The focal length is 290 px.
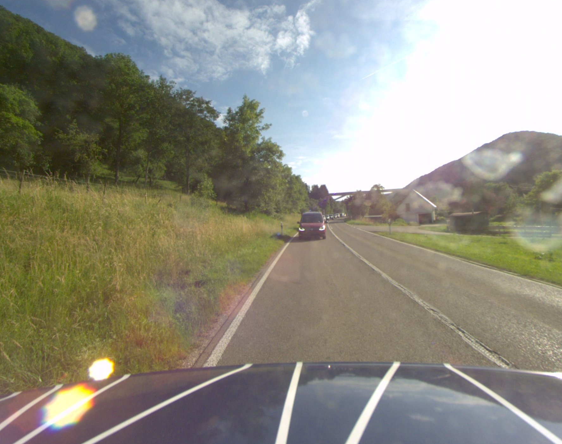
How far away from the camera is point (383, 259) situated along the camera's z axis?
9915mm

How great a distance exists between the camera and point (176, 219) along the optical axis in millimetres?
13415

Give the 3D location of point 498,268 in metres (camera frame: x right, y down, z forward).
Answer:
(6.11, 1.31, 7.65)

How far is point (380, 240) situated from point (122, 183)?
41.4m

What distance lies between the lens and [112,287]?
5.34m

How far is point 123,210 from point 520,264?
13881 mm

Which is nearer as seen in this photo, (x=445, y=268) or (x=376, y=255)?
(x=445, y=268)

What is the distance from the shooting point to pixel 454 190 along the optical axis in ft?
219

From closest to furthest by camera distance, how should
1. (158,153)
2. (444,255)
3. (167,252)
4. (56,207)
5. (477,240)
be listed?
(167,252)
(56,207)
(444,255)
(477,240)
(158,153)

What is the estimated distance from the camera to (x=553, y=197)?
1559 inches

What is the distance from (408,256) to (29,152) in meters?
33.8

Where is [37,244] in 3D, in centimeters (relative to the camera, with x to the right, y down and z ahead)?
(-524, 49, 664)

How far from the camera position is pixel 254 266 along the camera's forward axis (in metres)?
9.21

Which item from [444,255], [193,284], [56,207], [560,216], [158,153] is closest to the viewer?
[193,284]

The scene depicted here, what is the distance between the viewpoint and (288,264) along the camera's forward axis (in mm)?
9988

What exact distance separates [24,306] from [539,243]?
78.3 feet

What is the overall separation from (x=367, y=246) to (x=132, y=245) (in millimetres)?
10199

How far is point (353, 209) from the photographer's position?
54.8 m

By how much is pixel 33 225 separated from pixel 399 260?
1049 cm

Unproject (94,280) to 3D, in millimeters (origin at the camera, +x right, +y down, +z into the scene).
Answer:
(-3679, 1172, 6034)

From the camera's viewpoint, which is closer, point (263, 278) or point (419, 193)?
point (263, 278)

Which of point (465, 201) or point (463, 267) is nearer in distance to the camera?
point (463, 267)

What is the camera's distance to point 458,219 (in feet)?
94.5
